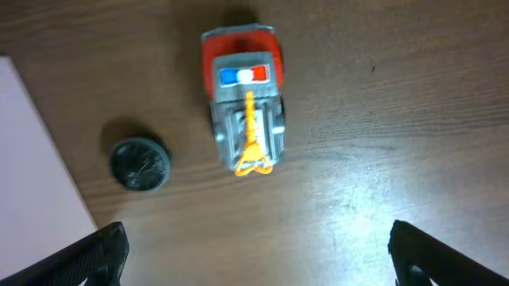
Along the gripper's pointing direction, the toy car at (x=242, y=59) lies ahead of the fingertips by 9.8 cm.
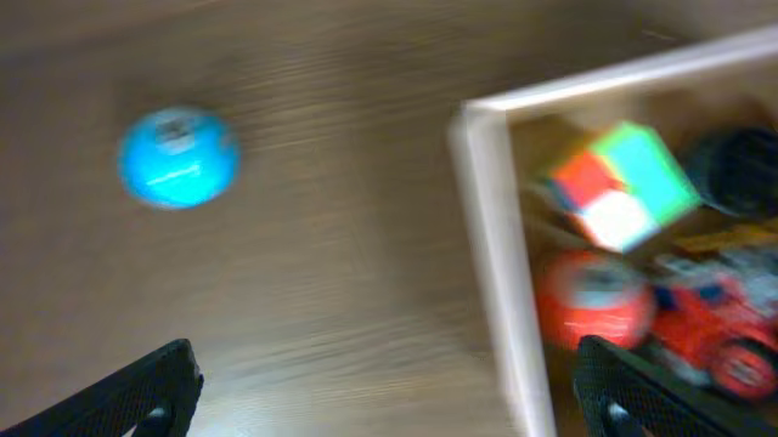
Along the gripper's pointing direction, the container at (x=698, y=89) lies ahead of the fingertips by 18.6 cm.
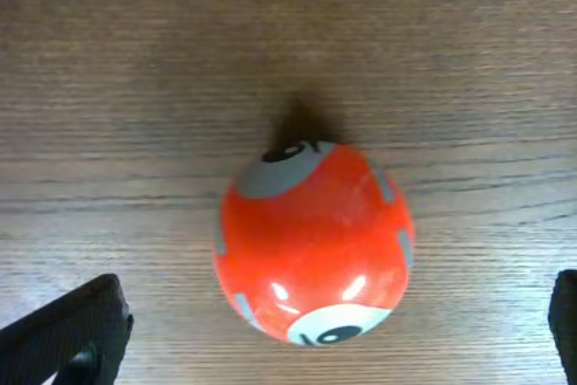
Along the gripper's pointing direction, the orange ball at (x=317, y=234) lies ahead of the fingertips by 1.8 cm.
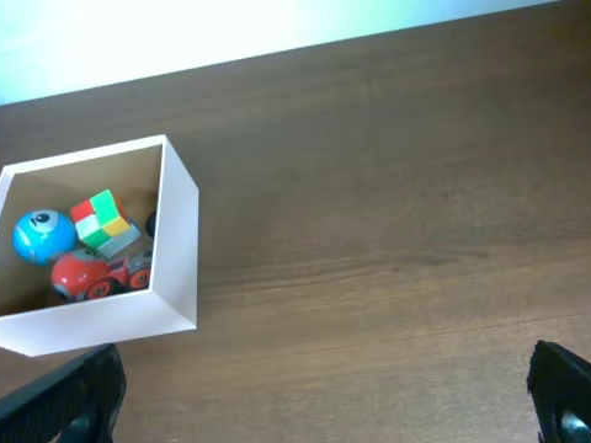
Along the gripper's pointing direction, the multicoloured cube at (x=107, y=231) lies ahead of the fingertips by 33.3 cm.
